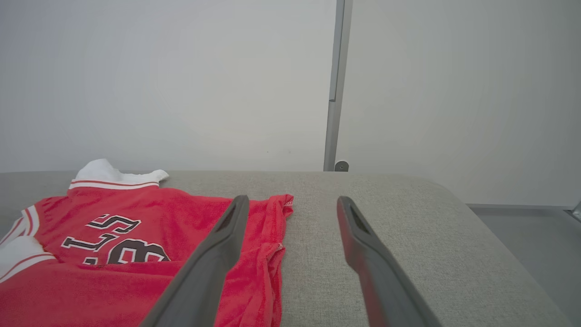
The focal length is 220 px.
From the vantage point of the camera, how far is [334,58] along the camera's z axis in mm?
526

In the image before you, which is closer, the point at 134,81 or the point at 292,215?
the point at 292,215

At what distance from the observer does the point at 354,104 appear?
61.4 cm

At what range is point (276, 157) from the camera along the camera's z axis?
0.65 m

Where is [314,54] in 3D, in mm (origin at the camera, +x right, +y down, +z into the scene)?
(55, -288, 508)

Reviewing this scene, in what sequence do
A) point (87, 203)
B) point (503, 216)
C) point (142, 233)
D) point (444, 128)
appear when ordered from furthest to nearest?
point (503, 216), point (444, 128), point (87, 203), point (142, 233)

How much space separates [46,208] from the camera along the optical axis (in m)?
0.32

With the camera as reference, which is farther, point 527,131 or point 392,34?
point 527,131

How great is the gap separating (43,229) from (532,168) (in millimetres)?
1231

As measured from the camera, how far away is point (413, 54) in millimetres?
550

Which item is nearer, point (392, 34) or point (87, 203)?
point (87, 203)

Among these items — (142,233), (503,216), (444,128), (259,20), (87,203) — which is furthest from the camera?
(503,216)

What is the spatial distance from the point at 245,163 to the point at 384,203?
1.363 feet

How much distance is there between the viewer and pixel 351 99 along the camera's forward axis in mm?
607

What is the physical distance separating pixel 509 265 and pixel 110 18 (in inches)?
32.81

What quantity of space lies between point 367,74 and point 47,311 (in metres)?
0.69

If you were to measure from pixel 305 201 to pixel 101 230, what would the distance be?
27.2 centimetres

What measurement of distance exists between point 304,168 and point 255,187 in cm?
29.9

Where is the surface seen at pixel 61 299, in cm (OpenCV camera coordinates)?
(-21.1, 11.0, 19.3)

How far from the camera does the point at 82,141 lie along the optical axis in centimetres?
60.2

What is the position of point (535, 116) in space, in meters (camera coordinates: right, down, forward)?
(0.729, -0.190, 0.626)

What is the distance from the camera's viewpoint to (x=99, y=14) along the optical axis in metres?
0.46

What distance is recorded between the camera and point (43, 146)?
1.980 ft
